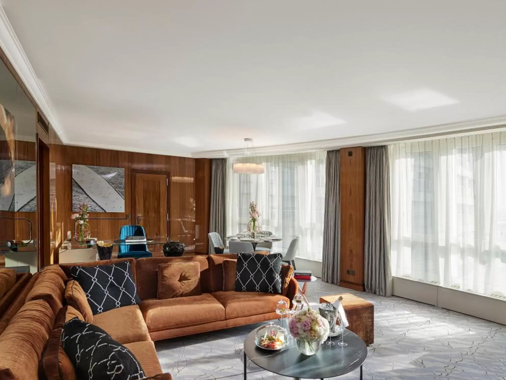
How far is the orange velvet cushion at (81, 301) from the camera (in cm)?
301.0
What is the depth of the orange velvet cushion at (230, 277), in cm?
451.6
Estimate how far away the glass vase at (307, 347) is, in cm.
264.5
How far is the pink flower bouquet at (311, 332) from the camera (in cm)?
259.4
